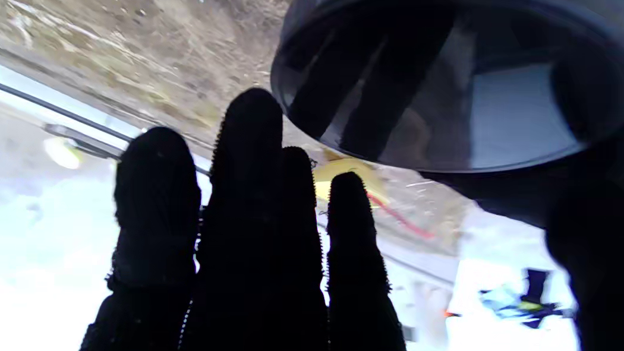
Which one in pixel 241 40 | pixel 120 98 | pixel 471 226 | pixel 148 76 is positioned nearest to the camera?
pixel 241 40

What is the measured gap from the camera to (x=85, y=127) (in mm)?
418

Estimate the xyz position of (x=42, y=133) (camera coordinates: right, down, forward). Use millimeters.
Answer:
(-342, -53, 388)

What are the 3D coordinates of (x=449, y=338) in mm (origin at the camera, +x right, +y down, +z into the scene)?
(389, 464, 936)

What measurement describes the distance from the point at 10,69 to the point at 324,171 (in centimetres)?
39.5

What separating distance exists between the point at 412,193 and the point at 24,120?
49.9cm

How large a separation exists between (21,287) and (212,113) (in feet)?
0.93

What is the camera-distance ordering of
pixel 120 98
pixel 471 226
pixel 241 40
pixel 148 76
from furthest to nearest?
pixel 471 226 → pixel 120 98 → pixel 148 76 → pixel 241 40

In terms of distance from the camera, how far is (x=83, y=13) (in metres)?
0.23

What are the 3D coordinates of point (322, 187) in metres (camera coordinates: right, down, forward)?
(0.012, 0.015, 0.398)

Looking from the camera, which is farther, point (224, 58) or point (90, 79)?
point (90, 79)

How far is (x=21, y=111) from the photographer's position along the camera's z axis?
0.38 metres

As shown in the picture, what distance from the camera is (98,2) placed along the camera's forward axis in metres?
0.22

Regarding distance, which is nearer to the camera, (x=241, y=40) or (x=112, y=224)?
(x=241, y=40)

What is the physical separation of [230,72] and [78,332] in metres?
0.35

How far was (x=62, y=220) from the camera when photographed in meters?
0.38

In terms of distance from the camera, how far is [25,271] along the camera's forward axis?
33.7 cm

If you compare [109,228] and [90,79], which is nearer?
[90,79]

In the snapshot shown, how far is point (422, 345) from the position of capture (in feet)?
2.80

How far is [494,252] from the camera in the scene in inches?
25.68

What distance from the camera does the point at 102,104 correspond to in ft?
1.32

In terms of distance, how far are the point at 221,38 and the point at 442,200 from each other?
1.102 ft

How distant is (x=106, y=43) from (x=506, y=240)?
61.5 cm
